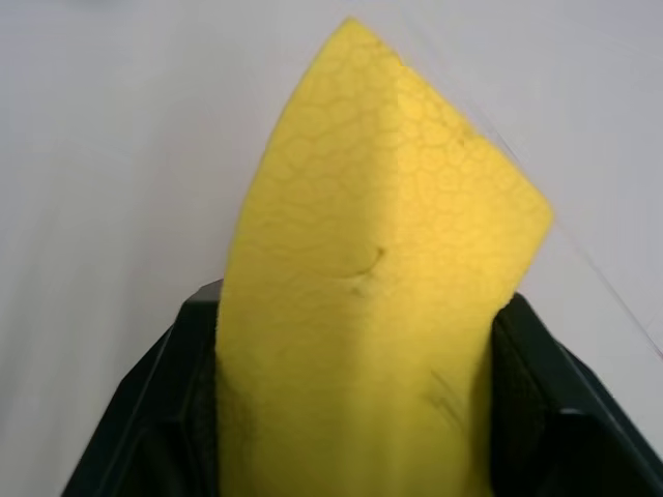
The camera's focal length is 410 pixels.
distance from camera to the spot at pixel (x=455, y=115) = 61 mm
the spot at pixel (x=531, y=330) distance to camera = 64 mm
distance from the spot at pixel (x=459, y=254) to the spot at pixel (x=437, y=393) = 21 mm
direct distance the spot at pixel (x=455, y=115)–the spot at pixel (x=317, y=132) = 21 mm
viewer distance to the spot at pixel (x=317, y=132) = 58 mm
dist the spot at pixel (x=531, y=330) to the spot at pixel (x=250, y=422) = 46 mm
